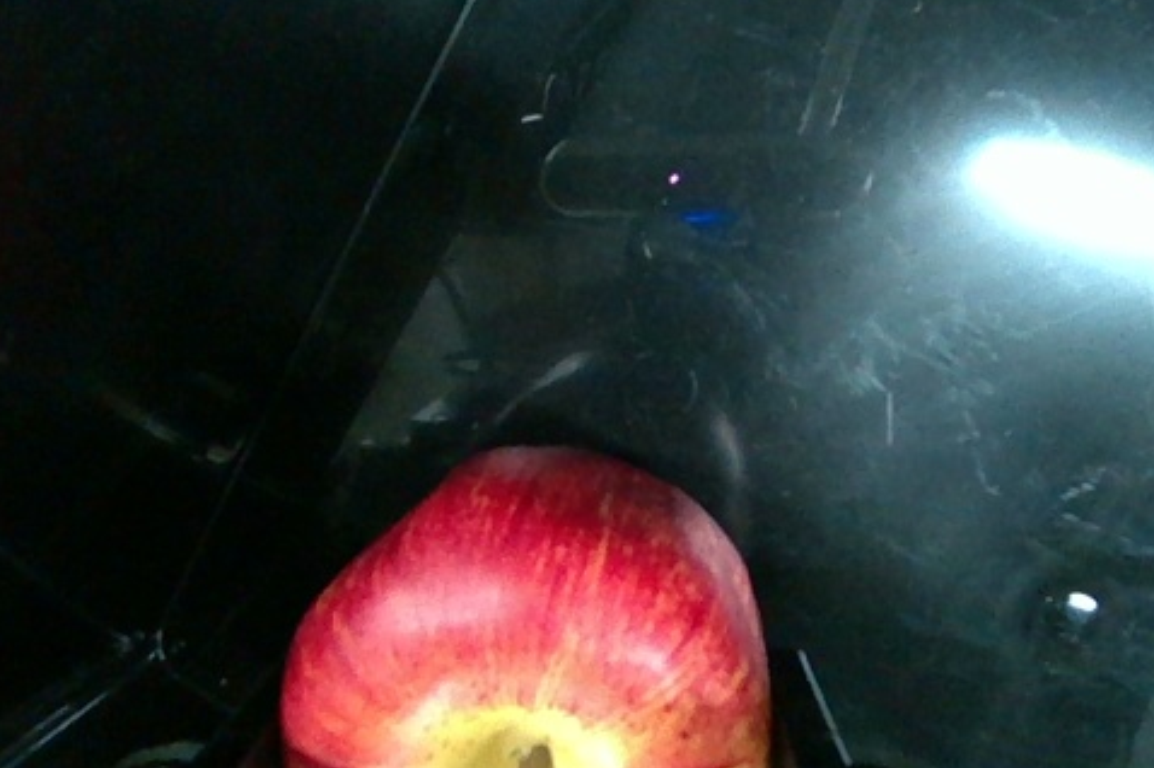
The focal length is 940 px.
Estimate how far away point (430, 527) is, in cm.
12.2
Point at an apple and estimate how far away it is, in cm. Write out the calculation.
Location: (527, 696)
Edges: (283, 689), (766, 689)
Size in pixels = 766 - 283 = 483 px
Actual size ~ 6.4 cm
Distance from the camera = focal length * actual size / size in pixels = 940 * 6.4 / 483 = 12.5 cm
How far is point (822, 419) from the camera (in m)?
0.168
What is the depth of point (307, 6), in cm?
11.9
